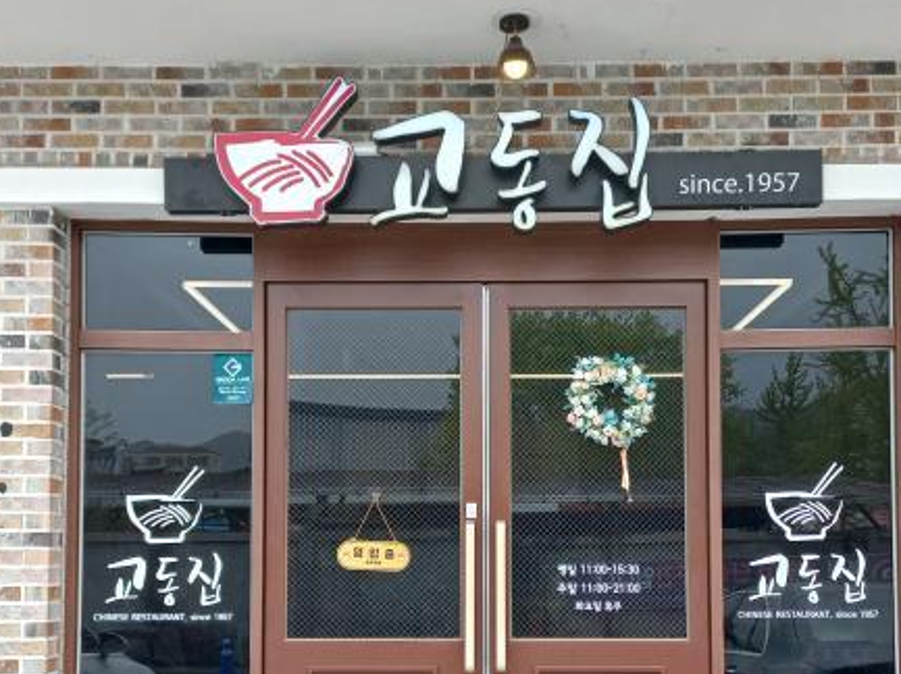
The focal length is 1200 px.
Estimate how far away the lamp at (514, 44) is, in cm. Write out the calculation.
Edge pixels: (511, 12), (517, 81)
Real size ≈ 24.3 cm
Size in the image = √((517 − 511)² + (81 − 12)²) = 69 px
Distance = focal length × real size ÷ size in the image = 1200 × 24.3 ÷ 69 = 422.6 cm
